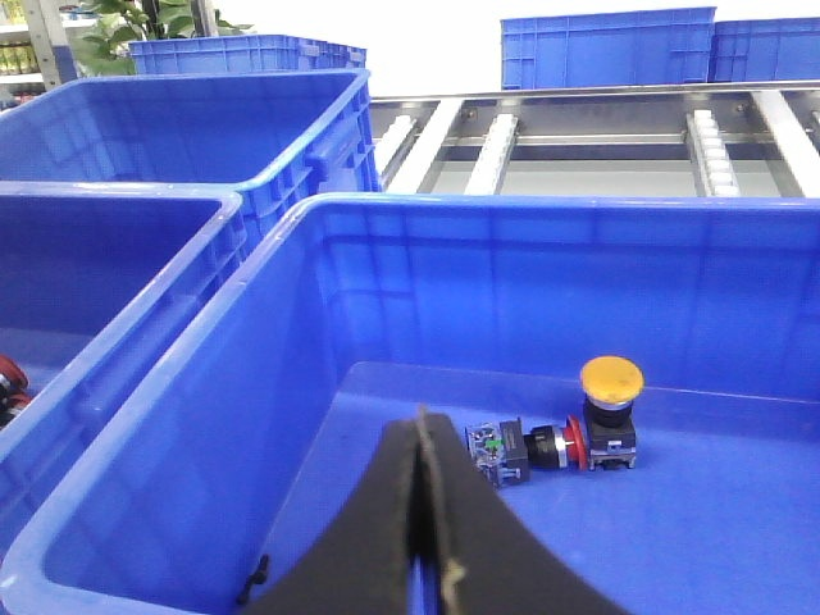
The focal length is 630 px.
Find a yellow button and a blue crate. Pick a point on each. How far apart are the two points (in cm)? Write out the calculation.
Yellow button: pixel (610, 378), depth ≈ 39.5 cm
Blue crate: pixel (642, 48), depth ≈ 122.7 cm
Difference across the image ≈ 61.8 cm
Depth difference = 122.7 - 39.5 = 83.2 cm
Distance = √(difference across the image² + depth difference²) = √(61.8² + 83.2²) = 103.6 cm
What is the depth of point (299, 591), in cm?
6.6
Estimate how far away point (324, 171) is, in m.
0.59
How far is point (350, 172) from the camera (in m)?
0.69
